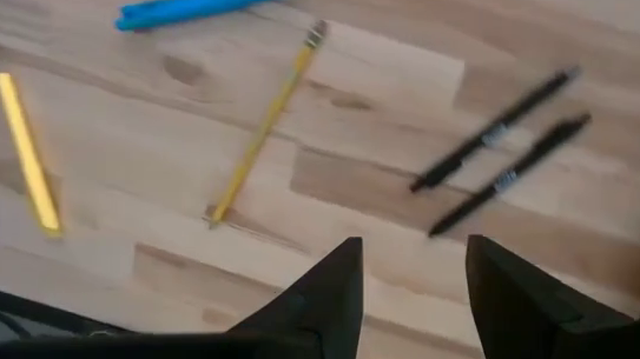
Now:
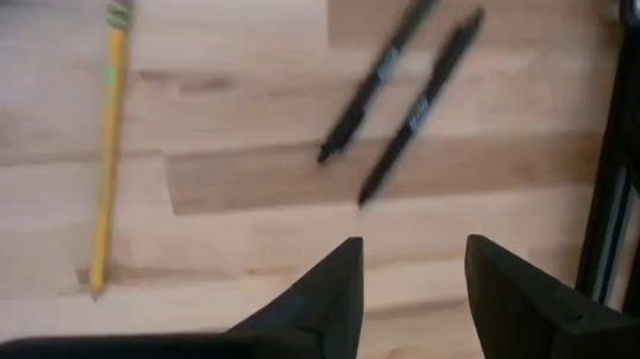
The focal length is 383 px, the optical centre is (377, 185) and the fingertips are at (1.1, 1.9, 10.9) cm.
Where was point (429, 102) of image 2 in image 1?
[517, 175]
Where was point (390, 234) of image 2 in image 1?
[445, 271]
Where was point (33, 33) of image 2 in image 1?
[253, 34]
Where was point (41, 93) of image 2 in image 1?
[240, 74]
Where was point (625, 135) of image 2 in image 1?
out of view
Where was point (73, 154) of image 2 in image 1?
[240, 121]
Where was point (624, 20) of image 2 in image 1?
out of view
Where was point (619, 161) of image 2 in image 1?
out of view
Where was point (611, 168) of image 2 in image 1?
out of view
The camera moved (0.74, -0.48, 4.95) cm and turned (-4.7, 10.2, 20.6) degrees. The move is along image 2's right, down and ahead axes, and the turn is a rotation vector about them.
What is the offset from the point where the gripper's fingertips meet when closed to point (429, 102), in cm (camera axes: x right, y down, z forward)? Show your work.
Match in image 1: (517, 175)
Lens distortion: small
Corrected for the turn = (517, 175) rotated by (4.7, -10.2, -20.6) degrees = (429, 110)
Parallax in y = 110 - 102 = 8 px, too small to triangulate
Depth by eye ≈ 25.0 cm
Right of the camera = (x - centre x) · depth / focal length = (429 - 377) · 25.0 / 383 = 3.4 cm
Down from the camera = (y - centre y) · depth / focal length = (102 - 185) · 25.0 / 383 = -5.4 cm
Offset = (right, down, depth) - fingertips = (3.4, -5.4, 25.0) - (1.1, 1.9, 10.9) = (2.3, -7.3, 14.1) cm
Would the fingertips close on that exact spot? no
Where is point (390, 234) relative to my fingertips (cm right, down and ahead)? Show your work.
Match in image 1: (445, 271)
Lens distortion: small
Corrected for the turn = (445, 271) rotated by (4.7, -10.2, -20.6) degrees = (397, 221)
Parallax in y = 221 - 234 = -13 px
Pixels from centre = 221 - 185 = 36 px
Depth = (focal length · move down - pixels from centre · move ahead) / parallax = (383 · (-0.48) - 36 · 4.95) / (-13) = (-183.84 - 178.2) / (-13) = -362.04 / (-13) = 27.8 cm
Right of the camera = (x - centre x) · depth / focal length = (390 - 377) · 27.8 / 383 = 0.9 cm
Down from the camera = (y - centre y) · depth / focal length = (234 - 185) · 27.8 / 383 = 3.6 cm
Offset = (right, down, depth) - fingertips = (0.9, 3.6, 27.8) - (1.1, 1.9, 10.9) = (-0.2, 1.7, 16.9) cm
Would the fingertips close on that exact spot? no
